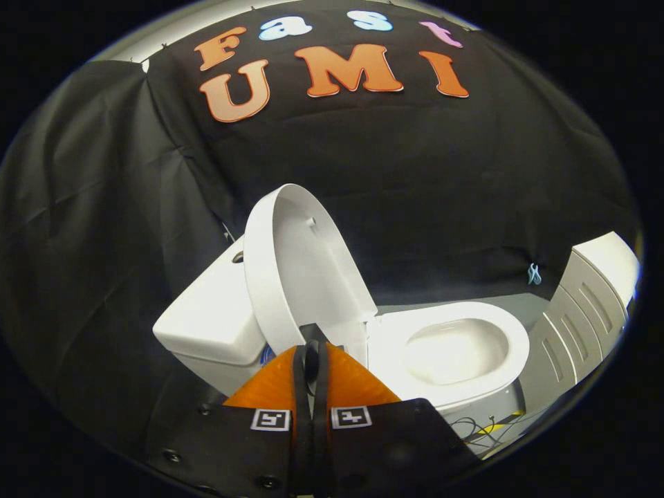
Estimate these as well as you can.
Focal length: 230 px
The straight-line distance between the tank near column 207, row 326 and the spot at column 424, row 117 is 97 centimeters.
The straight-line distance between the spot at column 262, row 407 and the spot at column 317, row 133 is 92 centimeters.
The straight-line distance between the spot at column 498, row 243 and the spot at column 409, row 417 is 117 centimeters.
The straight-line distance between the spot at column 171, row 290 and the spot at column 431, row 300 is 129 centimeters.
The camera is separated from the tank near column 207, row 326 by 19 centimeters.
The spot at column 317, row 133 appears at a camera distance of 77 centimeters.
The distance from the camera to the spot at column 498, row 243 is 91 centimeters.
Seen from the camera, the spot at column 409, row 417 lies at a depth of 6 centimeters.
